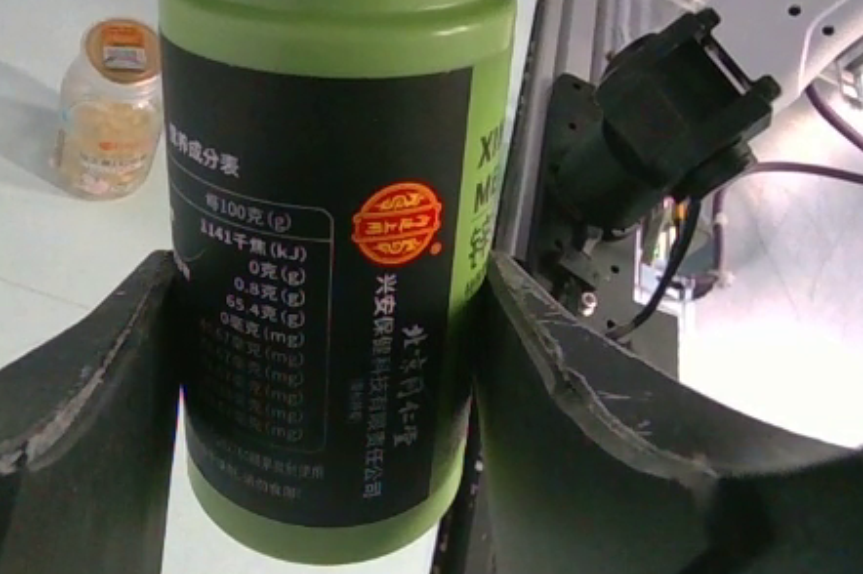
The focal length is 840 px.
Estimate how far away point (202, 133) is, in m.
0.113
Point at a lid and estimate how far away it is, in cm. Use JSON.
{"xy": [122, 43], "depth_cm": 37.4}
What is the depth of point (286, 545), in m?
0.132
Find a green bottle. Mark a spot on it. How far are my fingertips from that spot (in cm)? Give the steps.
Where the fingertips would meet: at (340, 274), depth ≈ 14.9 cm
Green bottle: at (334, 67), depth ≈ 10.3 cm
Ahead = object depth - fingertip depth = 10.3 - 14.9 = -4.6 cm
Right of the fingertips ≈ 0.0 cm
Down from the fingertips ≈ -3.1 cm
Total distance = sqrt(ahead^2 + right^2 + down^2) = sqrt((-4.6)^2 + 0.0^2 + (-3.1)^2) = 5.5 cm
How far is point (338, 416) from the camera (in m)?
0.123
